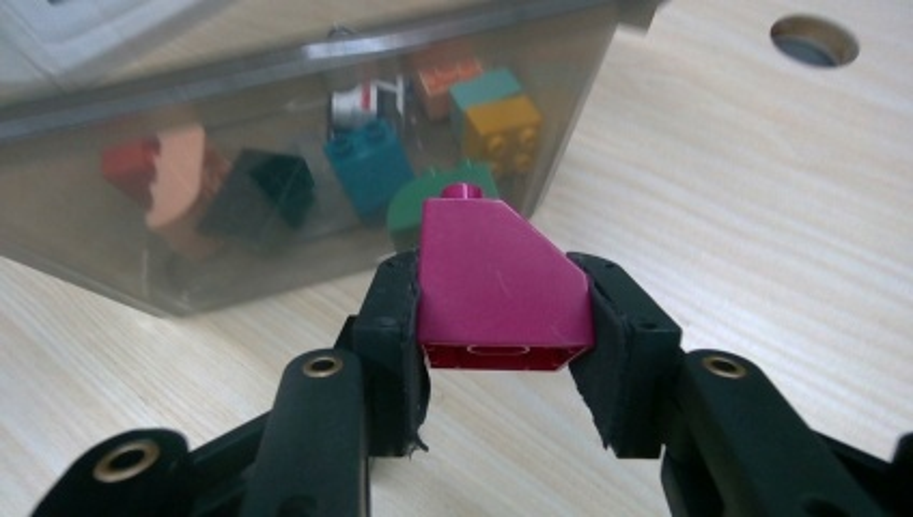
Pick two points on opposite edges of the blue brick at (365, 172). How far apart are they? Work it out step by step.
Actual size: about 2.3 cm
Endpoints: (343, 184), (404, 152)
Size in pixels = sqrt((404 - 343)^2 + (184 - 152)^2) = 69 px
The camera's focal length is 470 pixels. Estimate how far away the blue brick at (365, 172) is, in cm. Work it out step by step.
Distance from the camera = focal length * actual size / size in pixels = 470 * 2.3 / 69 = 15.7 cm
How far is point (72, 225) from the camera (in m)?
0.131
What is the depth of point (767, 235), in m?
0.221
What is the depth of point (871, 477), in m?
0.060
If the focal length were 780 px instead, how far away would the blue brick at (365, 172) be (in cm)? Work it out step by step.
Distance from the camera = focal length * actual size / size in pixels = 780 * 2.3 / 69 = 26.0 cm
